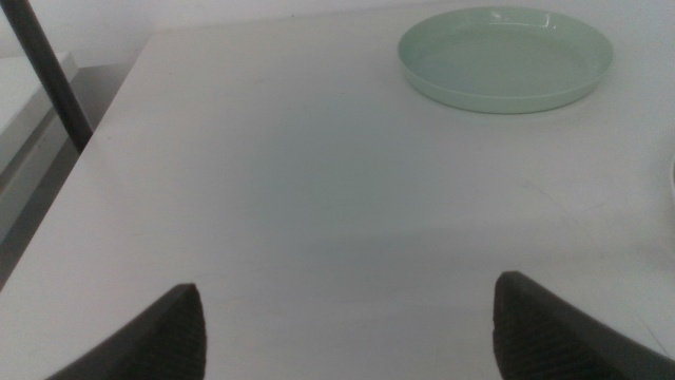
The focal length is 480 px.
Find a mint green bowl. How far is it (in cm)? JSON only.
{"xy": [498, 59], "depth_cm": 45.2}
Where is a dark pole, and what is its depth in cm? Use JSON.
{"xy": [22, 19], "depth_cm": 35.2}
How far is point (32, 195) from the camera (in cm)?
47.9
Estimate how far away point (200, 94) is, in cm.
45.7
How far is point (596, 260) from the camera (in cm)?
26.0
